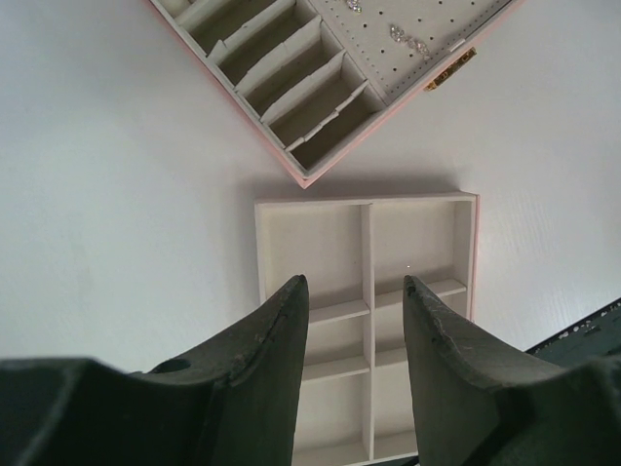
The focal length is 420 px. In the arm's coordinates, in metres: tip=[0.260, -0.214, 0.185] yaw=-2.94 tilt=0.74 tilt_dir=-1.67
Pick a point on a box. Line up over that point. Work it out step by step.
Box: pixel (309, 63)
Spot straight below the gripper: (297, 220)
Error right in the image ≈ 0.003 m
Error up in the image ≈ 0.098 m
Image right, in the arm's axes = (cos(yaw), sin(yaw)) = (cos(-2.94), sin(-2.94)) = (-0.980, -0.200)
Image up, in the arm's axes = (-sin(yaw), cos(yaw)) = (0.200, -0.980)
Move = error right × image right + error up × image up = 0.003 × (-0.980, -0.200) + 0.098 × (0.200, -0.980) = (0.017, -0.097) m
Target = tip + move = (0.260, -0.214) + (0.017, -0.097) = (0.277, -0.311) m
Length of the move = √(0.017² + (-0.097)²) = 0.098 m
Already lined up (within 0.02 m)? 0.098 ≥ 0.02, so no
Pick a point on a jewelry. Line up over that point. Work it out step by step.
Jewelry: pixel (401, 38)
Spot straight below the gripper: (297, 220)
Error right in the image ≈ 0.053 m
Error up in the image ≈ 0.112 m
Image right, in the arm's axes = (cos(yaw), sin(yaw)) = (cos(-2.94), sin(-2.94)) = (-0.980, -0.200)
Image up, in the arm's axes = (-sin(yaw), cos(yaw)) = (0.200, -0.980)
Move = error right × image right + error up × image up = 0.053 × (-0.980, -0.200) + 0.112 × (0.200, -0.980) = (-0.030, -0.120) m
Target = tip + move = (0.260, -0.214) + (-0.030, -0.120) = (0.230, -0.334) m
Length of the move = √((-0.030)² + (-0.120)²) = 0.124 m
Already lined up (within 0.02 m)? 0.124 ≥ 0.02, so no
